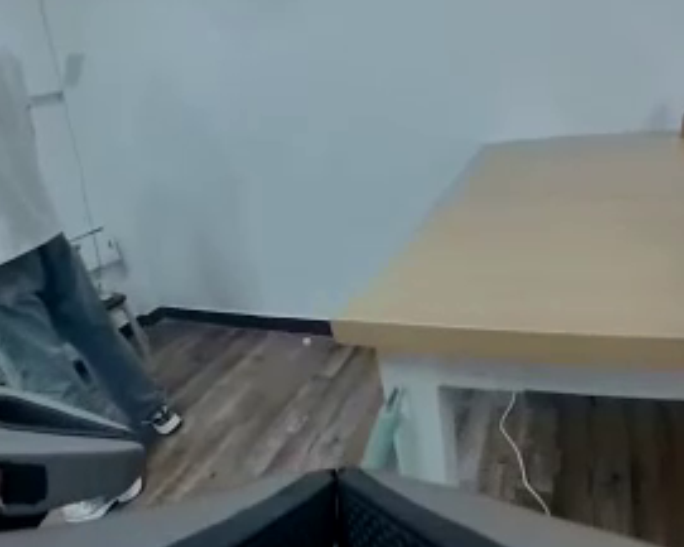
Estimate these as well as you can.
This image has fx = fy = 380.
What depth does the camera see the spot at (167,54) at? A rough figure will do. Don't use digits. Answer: five feet
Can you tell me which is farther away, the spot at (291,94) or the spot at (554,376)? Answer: the spot at (291,94)
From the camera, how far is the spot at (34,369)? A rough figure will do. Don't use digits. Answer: three feet
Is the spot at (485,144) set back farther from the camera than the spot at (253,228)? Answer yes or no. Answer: no
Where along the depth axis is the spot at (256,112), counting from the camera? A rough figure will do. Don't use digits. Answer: four feet
